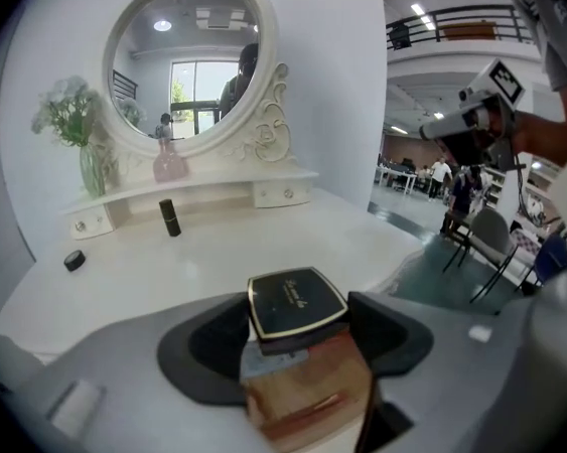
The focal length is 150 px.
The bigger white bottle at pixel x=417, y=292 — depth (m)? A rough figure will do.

not visible

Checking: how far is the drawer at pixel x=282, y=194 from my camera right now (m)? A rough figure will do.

0.39 metres

